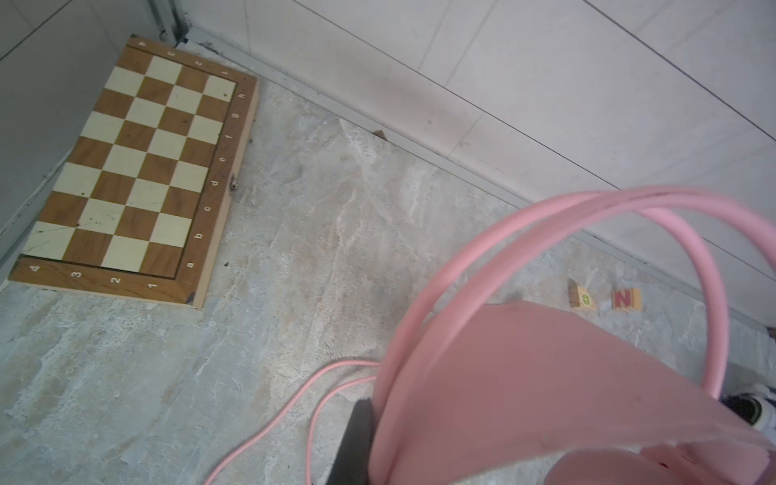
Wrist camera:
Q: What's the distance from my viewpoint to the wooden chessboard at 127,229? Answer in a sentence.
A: The wooden chessboard at 127,229 is at a depth of 22.7cm.
